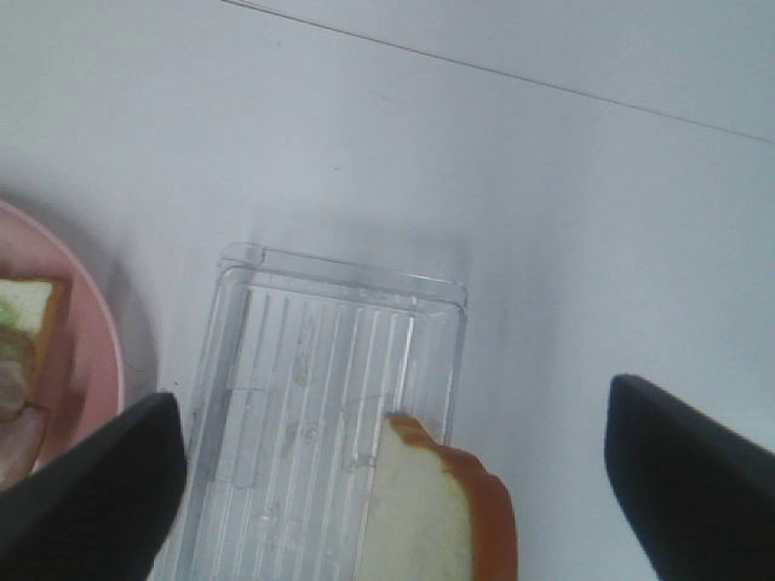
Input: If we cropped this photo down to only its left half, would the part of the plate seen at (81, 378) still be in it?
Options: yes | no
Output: yes
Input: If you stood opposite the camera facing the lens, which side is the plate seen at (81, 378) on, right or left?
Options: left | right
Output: right
